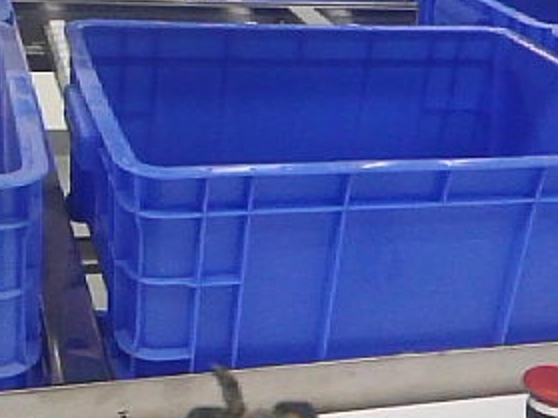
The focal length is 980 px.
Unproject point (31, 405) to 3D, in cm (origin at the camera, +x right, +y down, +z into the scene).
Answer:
(-15.2, 12.0, 59.4)

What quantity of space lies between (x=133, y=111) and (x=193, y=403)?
11.39 inches

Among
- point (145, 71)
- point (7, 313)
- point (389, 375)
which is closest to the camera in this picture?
point (7, 313)

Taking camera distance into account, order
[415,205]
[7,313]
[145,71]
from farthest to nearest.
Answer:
[145,71], [415,205], [7,313]

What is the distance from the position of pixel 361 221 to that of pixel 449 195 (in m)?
0.058

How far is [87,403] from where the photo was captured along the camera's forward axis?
1.982 feet

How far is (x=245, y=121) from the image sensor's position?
0.837m

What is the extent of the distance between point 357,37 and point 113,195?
318 millimetres

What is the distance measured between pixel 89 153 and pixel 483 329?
299 mm

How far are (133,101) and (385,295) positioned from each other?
29.5 cm

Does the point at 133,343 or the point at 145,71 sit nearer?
the point at 133,343

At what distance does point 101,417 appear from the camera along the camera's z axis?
61.1cm

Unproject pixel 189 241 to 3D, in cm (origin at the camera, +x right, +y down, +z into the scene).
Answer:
(-5.4, 1.9, 58.7)

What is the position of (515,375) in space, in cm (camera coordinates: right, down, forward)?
(16.4, 11.6, 69.0)

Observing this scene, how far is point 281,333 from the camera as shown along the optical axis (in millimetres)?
636

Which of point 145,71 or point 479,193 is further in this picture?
point 145,71

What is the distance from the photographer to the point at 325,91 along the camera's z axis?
0.845 m

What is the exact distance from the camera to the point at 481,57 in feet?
2.857

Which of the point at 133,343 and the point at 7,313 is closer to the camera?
the point at 7,313

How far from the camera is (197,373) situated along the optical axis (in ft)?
2.062

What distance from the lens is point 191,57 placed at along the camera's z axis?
81.2 centimetres

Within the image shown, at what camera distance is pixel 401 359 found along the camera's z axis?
2.151 feet

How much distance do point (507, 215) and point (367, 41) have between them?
0.844ft
